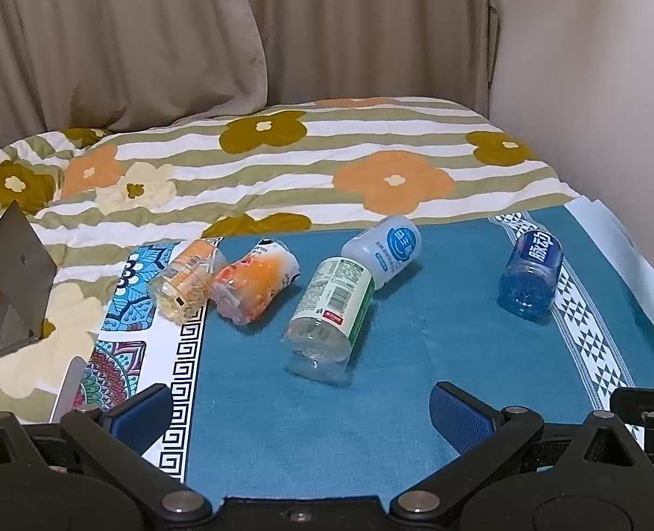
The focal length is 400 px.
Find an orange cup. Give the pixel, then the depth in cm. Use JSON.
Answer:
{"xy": [253, 280], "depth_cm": 38.7}

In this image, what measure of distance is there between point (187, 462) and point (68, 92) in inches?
59.61

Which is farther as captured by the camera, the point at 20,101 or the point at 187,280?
the point at 20,101

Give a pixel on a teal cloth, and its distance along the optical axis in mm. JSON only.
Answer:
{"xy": [415, 352], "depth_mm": 377}

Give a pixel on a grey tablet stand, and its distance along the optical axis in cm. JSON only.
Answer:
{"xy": [12, 280], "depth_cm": 57.8}

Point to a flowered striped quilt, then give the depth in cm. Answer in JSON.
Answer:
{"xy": [309, 165], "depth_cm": 100.4}

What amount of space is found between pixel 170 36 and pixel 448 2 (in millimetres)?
1013

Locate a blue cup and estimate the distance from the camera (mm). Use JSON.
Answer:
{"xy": [530, 270], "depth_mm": 371}

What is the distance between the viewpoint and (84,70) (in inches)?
46.32

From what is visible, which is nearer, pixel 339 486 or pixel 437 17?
pixel 339 486

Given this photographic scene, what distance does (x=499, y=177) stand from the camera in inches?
36.51

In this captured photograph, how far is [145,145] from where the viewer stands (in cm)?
113.9

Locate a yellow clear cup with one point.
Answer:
(185,280)

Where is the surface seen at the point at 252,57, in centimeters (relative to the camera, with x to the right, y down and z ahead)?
(-23.5, -69.0, 117.7)

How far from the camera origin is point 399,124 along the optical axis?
1.16m

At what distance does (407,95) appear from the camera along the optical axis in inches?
58.41

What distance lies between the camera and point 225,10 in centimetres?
106.1

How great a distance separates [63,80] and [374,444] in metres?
1.59

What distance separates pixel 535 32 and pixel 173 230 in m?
1.24

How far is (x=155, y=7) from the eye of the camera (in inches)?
41.71

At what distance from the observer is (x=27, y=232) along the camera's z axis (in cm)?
71.6

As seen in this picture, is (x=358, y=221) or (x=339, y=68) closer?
(x=358, y=221)

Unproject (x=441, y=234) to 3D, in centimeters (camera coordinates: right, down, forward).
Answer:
(15.0, -4.2, 50.9)
